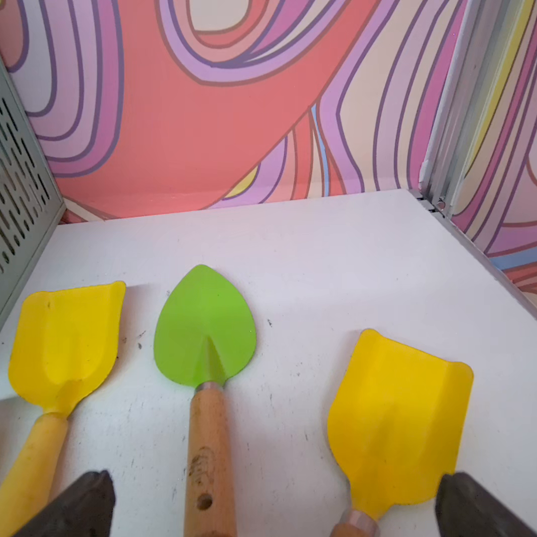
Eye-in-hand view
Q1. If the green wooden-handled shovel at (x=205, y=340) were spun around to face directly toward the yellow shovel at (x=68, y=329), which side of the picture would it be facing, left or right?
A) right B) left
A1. B)

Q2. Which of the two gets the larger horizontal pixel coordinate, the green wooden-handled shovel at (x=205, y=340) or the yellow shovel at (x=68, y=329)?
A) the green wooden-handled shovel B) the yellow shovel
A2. A)

